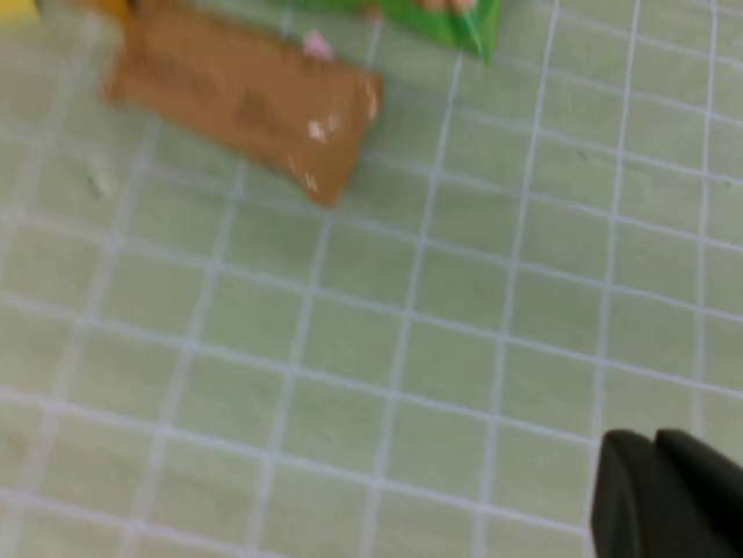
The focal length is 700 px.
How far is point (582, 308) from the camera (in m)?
0.36
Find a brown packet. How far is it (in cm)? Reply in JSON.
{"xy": [244, 93], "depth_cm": 32.2}
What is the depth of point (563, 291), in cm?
36.0
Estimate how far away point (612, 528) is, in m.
0.11
